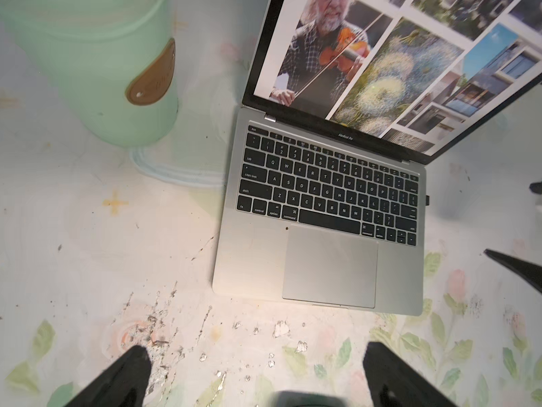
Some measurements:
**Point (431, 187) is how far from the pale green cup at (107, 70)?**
17.3 inches

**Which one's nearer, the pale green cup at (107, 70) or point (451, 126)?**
That's the pale green cup at (107, 70).

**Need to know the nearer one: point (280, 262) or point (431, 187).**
point (280, 262)

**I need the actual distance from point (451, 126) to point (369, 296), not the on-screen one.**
Estimated: 9.0 inches.

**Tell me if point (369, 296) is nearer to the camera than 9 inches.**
No

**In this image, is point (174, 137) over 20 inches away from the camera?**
No

